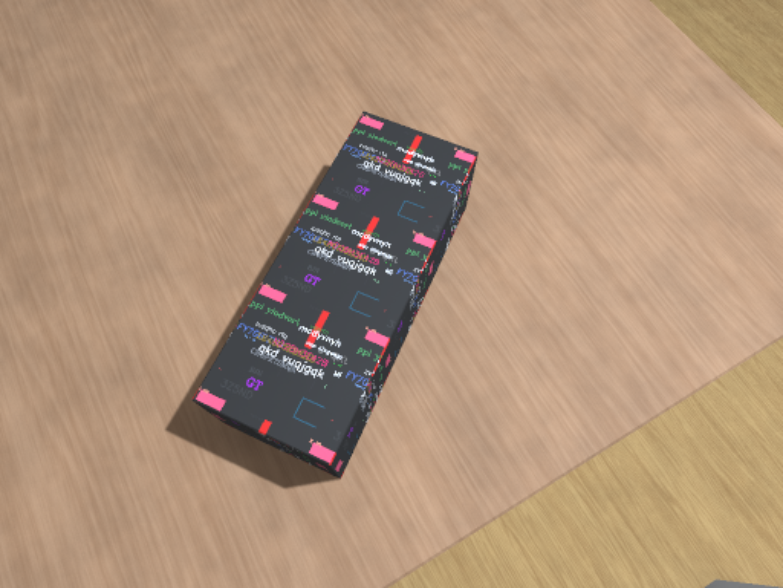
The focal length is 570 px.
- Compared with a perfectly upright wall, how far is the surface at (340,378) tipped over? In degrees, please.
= 90
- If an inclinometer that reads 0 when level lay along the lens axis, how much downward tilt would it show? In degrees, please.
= 66
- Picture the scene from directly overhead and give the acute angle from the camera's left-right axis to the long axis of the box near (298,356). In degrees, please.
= 66
